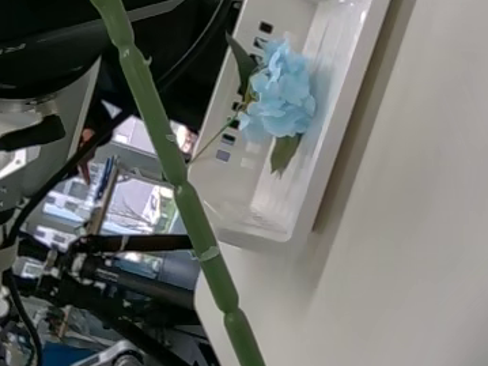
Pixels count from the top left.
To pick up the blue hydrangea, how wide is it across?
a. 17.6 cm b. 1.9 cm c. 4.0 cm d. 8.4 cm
d.
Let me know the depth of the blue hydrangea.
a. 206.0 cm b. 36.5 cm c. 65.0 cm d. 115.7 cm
c.
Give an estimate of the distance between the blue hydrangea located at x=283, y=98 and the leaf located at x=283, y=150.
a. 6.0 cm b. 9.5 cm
b.
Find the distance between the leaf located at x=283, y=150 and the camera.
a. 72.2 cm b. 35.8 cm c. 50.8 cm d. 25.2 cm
a.
